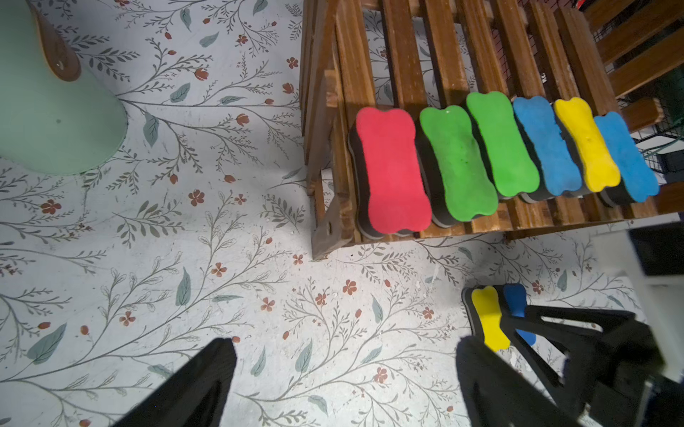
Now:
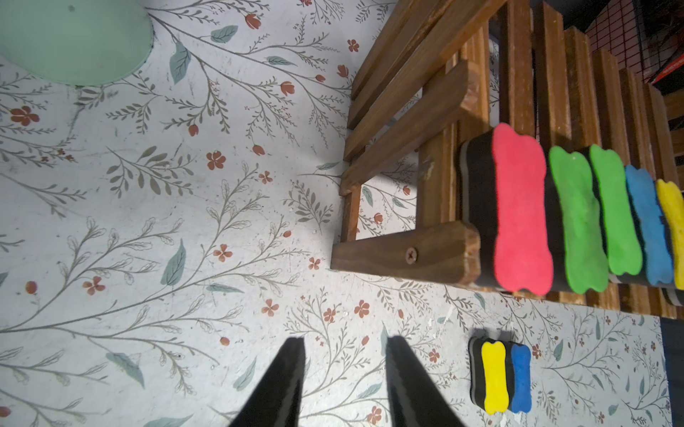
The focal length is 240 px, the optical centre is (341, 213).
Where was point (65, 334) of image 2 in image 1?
[115, 358]
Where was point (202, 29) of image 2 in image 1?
[162, 95]
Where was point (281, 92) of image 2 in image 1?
[238, 124]
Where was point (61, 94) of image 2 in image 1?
[71, 182]
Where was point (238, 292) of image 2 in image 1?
[238, 298]
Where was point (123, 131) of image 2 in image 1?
[121, 196]
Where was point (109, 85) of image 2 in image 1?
[103, 165]
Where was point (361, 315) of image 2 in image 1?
[350, 292]
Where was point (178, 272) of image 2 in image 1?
[187, 293]
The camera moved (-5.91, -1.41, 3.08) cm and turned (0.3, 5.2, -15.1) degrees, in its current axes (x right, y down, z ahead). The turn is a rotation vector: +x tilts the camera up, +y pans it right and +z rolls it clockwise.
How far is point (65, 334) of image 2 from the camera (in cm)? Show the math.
In image 1: (115, 358)
Lens distortion: small, but non-square pixels can throw off triangulation
Depth ≈ 16.7 cm
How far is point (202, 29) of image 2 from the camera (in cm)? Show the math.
In image 1: (162, 95)
Lens distortion: small, but non-square pixels can throw off triangulation
Depth ≈ 23.3 cm
